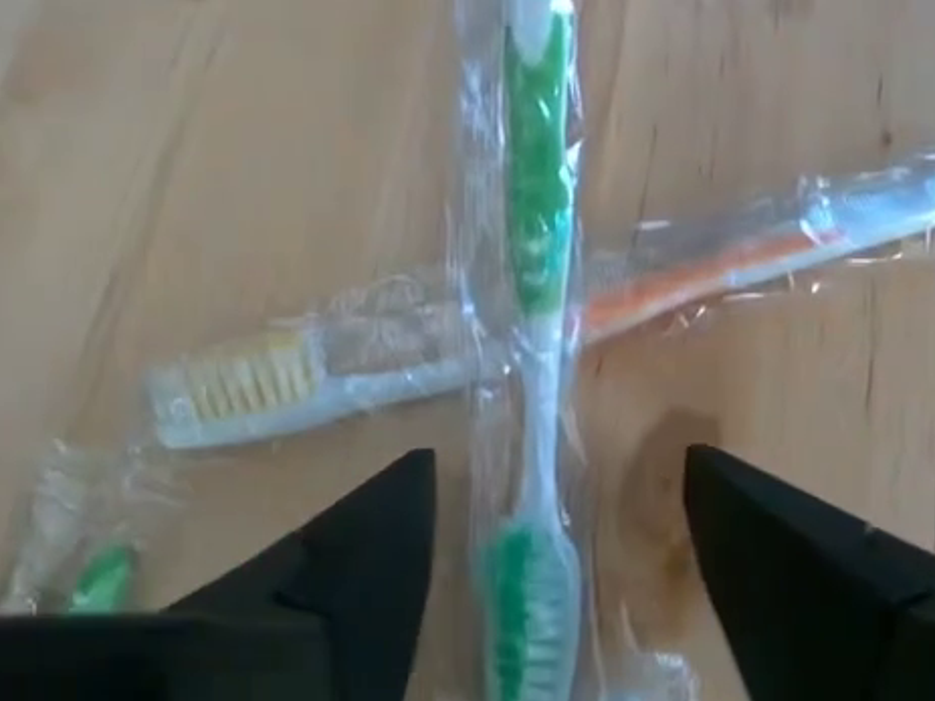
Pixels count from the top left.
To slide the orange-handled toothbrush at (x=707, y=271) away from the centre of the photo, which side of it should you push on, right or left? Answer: Left
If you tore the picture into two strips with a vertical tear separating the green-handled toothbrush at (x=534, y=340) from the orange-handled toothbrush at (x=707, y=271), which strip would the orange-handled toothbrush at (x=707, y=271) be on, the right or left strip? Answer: Right
